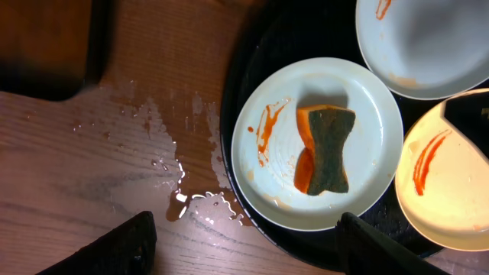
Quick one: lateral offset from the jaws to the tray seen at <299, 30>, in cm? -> right by 5.4
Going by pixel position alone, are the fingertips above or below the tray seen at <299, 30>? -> below
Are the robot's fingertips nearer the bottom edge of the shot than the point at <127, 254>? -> no
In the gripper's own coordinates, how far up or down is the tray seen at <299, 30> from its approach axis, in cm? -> up by 6.0
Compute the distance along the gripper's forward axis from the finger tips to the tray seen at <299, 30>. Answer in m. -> 0.203
